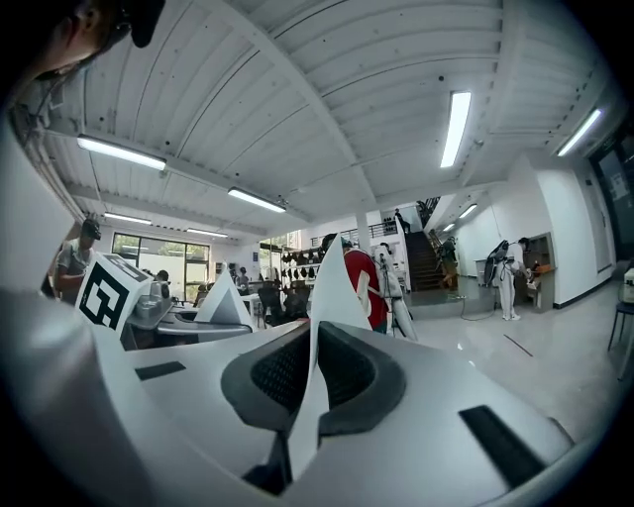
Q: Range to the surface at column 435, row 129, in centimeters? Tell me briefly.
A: From the lens, the surface at column 435, row 129 is about 139.8 centimeters away.
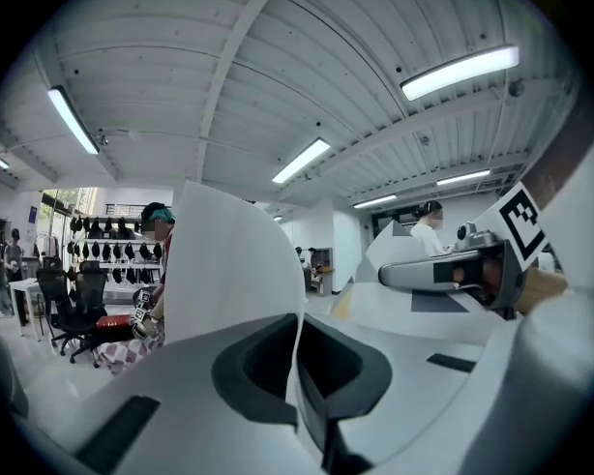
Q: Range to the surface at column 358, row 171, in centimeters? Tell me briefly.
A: From the lens, the surface at column 358, row 171 is about 295.0 centimeters away.
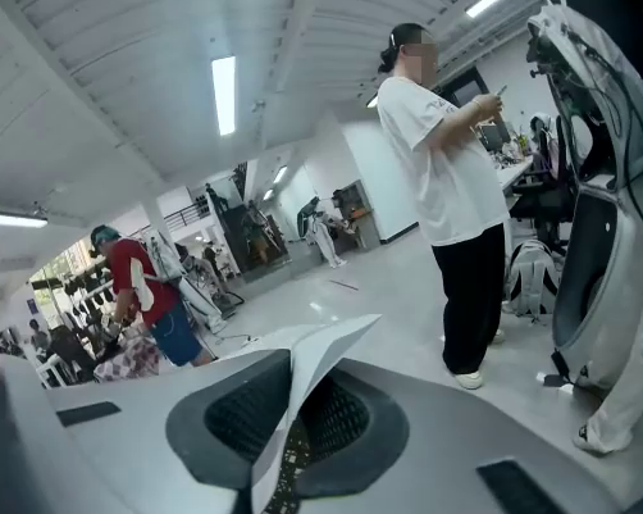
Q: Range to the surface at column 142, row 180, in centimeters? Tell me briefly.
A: From the lens, the surface at column 142, row 180 is about 249.3 centimeters away.
